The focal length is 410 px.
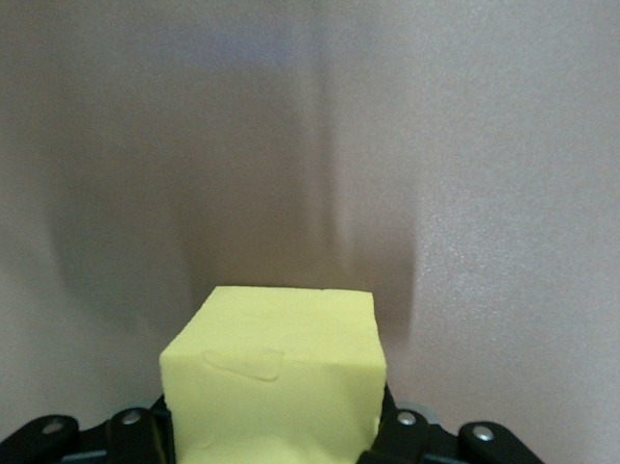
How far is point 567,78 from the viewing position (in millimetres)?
137

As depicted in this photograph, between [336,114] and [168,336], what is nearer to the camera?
[336,114]

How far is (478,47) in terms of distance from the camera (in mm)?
138

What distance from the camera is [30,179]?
16.4 cm

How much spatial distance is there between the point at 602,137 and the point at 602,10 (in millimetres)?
41

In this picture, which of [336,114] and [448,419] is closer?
[336,114]

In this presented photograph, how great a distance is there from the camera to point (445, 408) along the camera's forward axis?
168 millimetres

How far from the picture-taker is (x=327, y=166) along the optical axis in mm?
152

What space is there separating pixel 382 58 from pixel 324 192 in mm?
51

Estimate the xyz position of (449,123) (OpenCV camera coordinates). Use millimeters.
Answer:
(50, -39, 144)

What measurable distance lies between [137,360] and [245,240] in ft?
0.250

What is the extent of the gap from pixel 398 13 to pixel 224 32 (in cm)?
6.1

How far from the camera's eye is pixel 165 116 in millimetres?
153

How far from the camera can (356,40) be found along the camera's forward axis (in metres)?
0.141

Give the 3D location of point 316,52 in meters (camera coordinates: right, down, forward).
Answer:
(0.002, -0.064, 0.143)

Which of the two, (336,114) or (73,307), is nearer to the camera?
(336,114)

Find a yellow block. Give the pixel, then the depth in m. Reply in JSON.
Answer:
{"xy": [276, 386], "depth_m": 0.107}

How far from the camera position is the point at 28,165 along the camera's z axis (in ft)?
0.534
